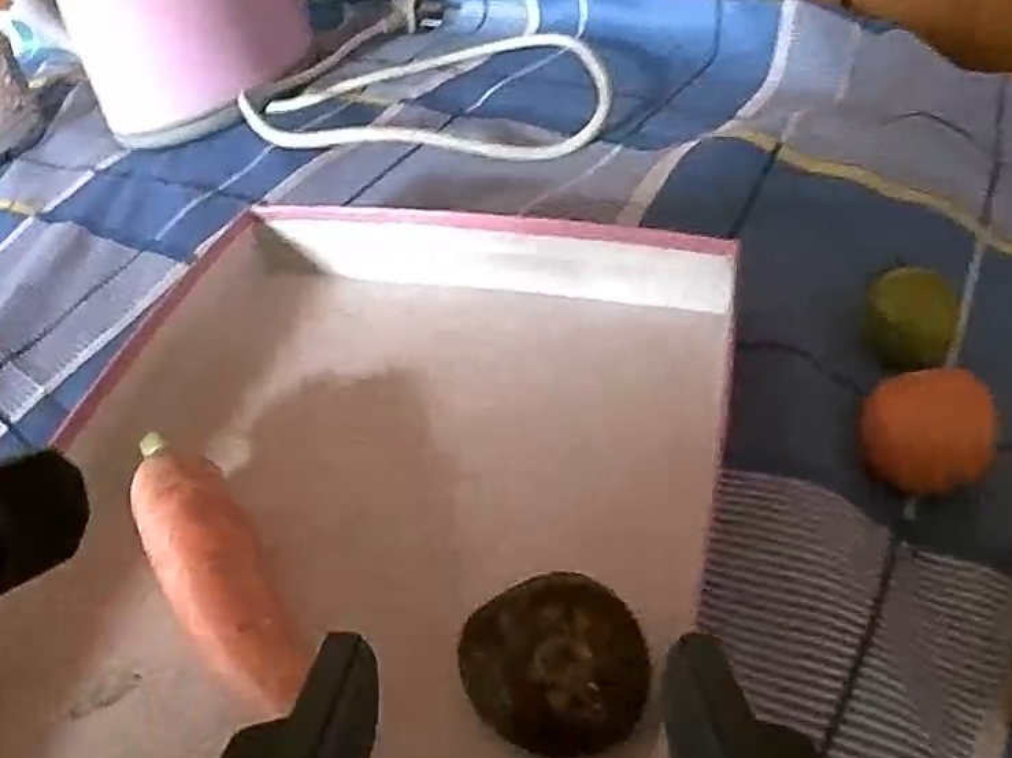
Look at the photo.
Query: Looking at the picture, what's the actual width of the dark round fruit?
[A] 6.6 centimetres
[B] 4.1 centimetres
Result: B
